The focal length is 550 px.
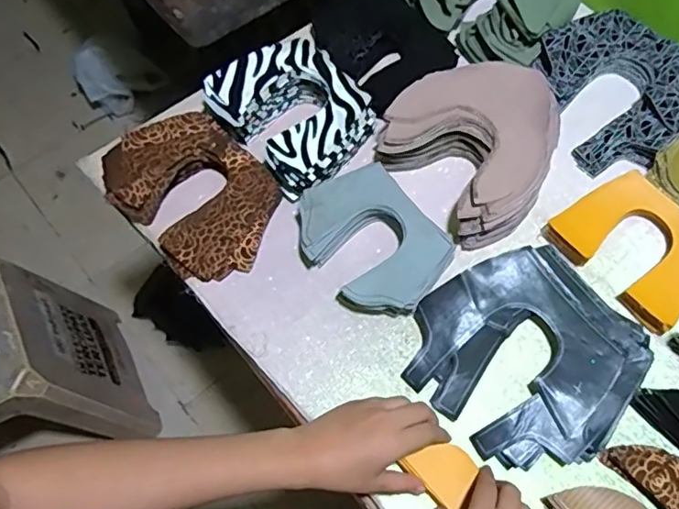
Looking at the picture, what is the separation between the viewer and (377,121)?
0.64 meters

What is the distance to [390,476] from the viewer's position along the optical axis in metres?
0.45

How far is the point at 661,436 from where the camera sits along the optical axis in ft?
1.58

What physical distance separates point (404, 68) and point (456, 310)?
0.30 m

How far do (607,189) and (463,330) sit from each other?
22.4cm

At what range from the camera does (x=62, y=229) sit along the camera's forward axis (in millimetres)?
1471

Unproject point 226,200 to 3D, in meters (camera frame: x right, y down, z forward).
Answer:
(-0.113, -0.054, 0.602)

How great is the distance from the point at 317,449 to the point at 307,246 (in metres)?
0.21

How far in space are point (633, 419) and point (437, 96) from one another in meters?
0.39

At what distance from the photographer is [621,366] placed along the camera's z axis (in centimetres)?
47.9

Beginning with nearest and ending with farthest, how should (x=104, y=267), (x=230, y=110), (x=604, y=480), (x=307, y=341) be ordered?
(x=604, y=480)
(x=307, y=341)
(x=230, y=110)
(x=104, y=267)

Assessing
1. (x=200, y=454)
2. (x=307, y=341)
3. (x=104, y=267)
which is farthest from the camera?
(x=104, y=267)

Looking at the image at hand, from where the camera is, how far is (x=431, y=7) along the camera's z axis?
0.67m

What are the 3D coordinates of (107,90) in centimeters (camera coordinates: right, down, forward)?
(-56.3, -40.1, 151.2)

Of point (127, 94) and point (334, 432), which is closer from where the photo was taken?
point (334, 432)

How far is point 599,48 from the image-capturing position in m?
0.64

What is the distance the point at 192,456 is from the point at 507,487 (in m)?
0.25

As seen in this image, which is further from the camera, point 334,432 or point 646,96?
point 646,96

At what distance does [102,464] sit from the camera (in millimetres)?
377

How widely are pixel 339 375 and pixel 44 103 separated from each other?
55.69 inches

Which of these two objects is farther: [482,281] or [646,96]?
[646,96]

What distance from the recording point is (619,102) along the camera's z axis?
2.089 ft

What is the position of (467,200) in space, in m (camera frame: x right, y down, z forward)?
(0.129, -0.054, 0.547)
